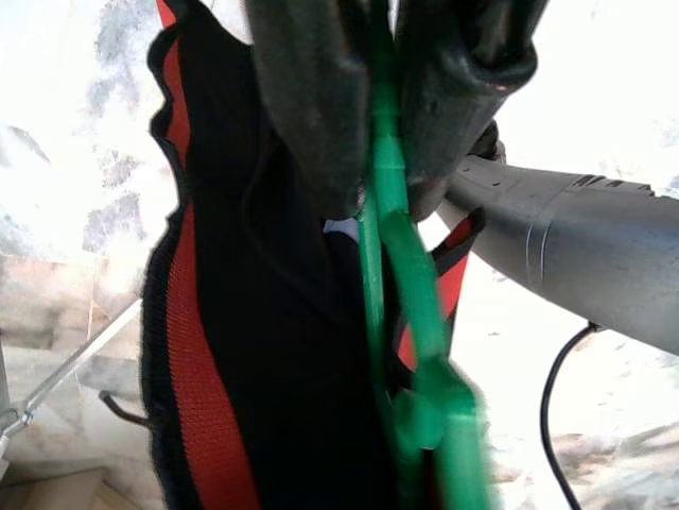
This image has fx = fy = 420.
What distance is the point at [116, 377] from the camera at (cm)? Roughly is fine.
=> 109 cm
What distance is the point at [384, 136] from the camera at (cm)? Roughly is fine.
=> 7 cm
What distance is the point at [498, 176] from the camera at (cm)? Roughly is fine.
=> 33 cm
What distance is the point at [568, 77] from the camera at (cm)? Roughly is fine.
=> 73 cm
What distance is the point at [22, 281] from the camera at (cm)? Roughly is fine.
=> 91 cm
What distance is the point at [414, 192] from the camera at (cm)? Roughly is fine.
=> 8 cm
